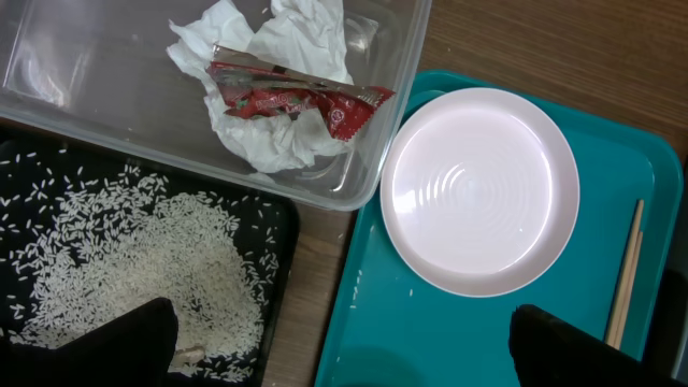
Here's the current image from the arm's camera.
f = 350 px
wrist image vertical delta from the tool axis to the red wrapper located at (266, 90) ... Up: 3 cm.
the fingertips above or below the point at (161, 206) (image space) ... Below.
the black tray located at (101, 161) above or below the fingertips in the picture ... Above.
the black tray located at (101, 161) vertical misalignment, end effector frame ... Down: 3 cm.
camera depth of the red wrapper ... 25 cm.
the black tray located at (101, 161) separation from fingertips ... 29 cm.
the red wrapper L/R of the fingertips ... Left.
